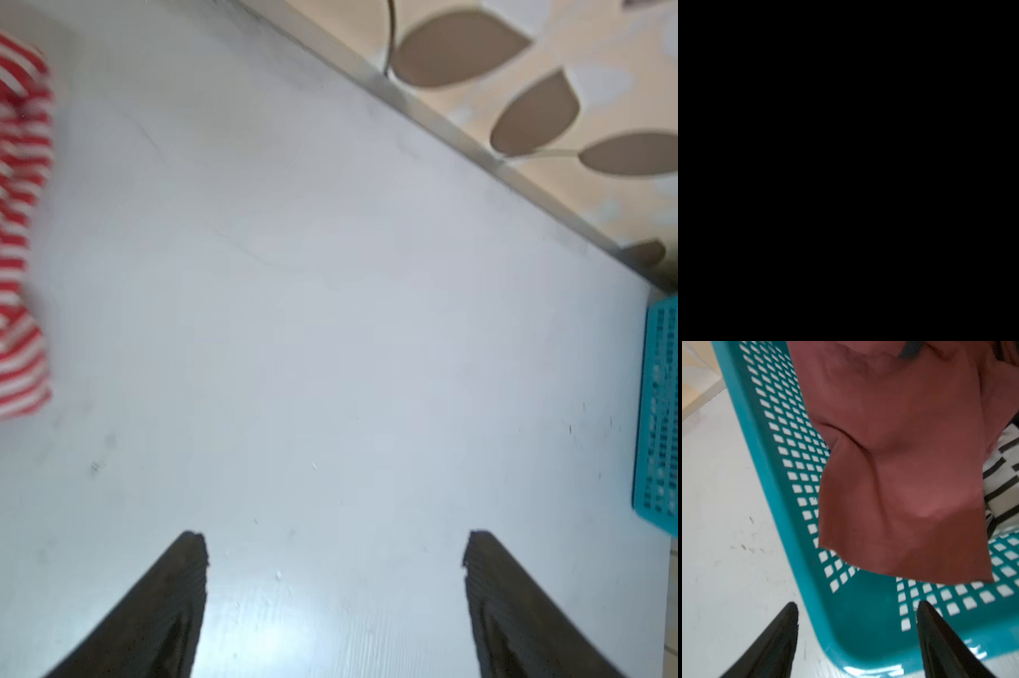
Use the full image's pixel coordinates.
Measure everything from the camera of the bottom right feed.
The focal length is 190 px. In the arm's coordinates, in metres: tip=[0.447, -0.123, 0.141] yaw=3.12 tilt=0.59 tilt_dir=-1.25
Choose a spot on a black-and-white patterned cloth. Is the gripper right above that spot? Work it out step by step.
Black-and-white patterned cloth: at (1013, 487)
Going straight down, the gripper lands at: (873, 573)
Error right in the image ≈ 0.112 m
Error up in the image ≈ 0.067 m
Image right, in the arm's axes = (cos(yaw), sin(yaw)) = (cos(3.12), sin(3.12)) = (-1.000, 0.022)
Image up, in the arm's axes = (-sin(yaw), cos(yaw)) = (-0.022, -1.000)
Move = error right × image right + error up × image up = 0.112 × (-1.000, 0.022) + 0.067 × (-0.022, -1.000) = (-0.113, -0.065) m
Goal = tip + move = (0.447, -0.123) + (-0.113, -0.065) = (0.334, -0.188) m
Length of the move = √((-0.113)² + (-0.065)²) = 0.130 m
Lined up (within 0.02 m)? 0.130 ≥ 0.02, so no
